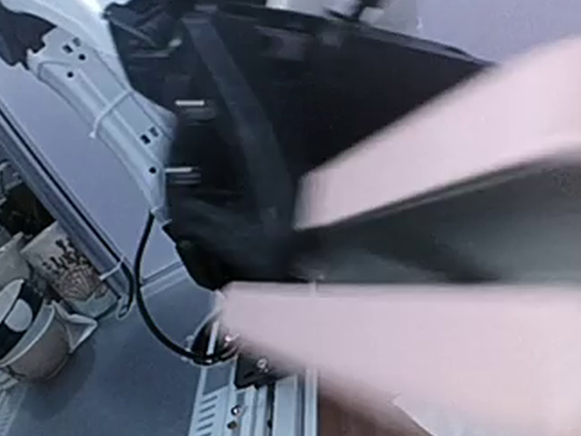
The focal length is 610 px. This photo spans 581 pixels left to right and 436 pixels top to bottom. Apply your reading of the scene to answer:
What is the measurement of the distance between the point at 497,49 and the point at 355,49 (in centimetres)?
55.3

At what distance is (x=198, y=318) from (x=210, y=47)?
0.540 m

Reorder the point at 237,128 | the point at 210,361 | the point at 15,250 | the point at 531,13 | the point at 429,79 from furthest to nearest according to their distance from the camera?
1. the point at 15,250
2. the point at 531,13
3. the point at 210,361
4. the point at 429,79
5. the point at 237,128

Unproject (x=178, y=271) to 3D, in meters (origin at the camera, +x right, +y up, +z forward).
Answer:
(-0.148, -0.071, 0.797)

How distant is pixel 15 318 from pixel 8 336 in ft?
0.081

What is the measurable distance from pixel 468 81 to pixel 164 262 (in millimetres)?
663

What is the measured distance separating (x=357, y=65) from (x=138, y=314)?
64.1 cm

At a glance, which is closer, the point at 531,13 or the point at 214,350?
the point at 214,350

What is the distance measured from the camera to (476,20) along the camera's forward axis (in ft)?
2.146

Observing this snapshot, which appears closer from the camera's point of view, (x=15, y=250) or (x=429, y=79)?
(x=429, y=79)

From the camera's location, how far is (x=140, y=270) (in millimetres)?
805

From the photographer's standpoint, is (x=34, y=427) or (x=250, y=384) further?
(x=34, y=427)

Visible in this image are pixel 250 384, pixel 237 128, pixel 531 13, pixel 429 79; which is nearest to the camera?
pixel 237 128

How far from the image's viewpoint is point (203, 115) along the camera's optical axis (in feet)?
0.564

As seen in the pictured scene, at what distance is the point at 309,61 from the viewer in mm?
187

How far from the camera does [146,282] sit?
814 mm

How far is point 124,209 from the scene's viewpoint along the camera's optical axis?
2.538 feet

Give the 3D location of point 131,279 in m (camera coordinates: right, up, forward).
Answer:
(-0.217, -0.083, 0.812)

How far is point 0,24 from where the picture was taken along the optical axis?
437mm

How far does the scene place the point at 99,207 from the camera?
774 millimetres

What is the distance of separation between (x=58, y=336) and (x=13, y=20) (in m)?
0.448

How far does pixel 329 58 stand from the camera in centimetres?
18.7

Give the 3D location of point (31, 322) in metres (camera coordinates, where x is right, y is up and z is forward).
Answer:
(-0.327, -0.131, 0.715)
